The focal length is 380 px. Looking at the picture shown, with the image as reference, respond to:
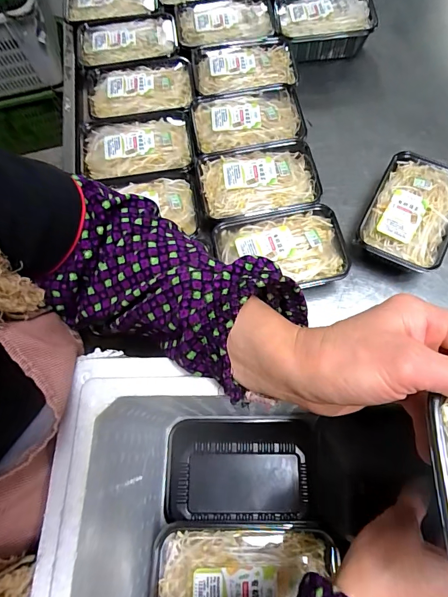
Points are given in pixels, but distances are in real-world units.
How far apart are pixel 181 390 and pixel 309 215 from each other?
36.5 cm

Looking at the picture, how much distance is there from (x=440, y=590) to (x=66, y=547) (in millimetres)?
244

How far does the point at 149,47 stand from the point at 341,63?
0.367 metres

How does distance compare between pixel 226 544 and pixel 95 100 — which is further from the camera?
pixel 95 100

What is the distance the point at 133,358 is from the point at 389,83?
0.706 metres

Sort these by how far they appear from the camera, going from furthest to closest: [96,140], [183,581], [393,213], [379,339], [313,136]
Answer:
[313,136] > [96,140] > [393,213] > [183,581] > [379,339]

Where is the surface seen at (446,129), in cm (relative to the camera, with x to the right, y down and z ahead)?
(39.4, -29.9, 64.1)

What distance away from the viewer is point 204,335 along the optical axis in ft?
0.814

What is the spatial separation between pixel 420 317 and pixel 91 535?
10.28 inches

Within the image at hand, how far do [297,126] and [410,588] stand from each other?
593mm

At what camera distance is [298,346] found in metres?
0.220

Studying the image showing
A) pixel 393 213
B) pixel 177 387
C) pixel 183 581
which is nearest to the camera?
pixel 177 387

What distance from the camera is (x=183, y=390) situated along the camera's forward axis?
27.4 centimetres

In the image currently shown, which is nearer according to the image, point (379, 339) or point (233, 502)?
point (379, 339)

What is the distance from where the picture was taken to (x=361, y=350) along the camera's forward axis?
19.8 cm

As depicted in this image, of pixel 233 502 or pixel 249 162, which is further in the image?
pixel 249 162

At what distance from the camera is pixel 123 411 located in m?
0.306

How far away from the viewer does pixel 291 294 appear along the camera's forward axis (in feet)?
0.864

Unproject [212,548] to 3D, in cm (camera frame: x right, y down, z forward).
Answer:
(-1.1, 24.8, 38.2)

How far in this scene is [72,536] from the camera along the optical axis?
0.248 m

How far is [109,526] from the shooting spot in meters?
0.300

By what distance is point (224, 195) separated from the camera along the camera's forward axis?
56.3cm

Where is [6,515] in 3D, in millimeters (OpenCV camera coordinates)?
(-131, 131, 239)
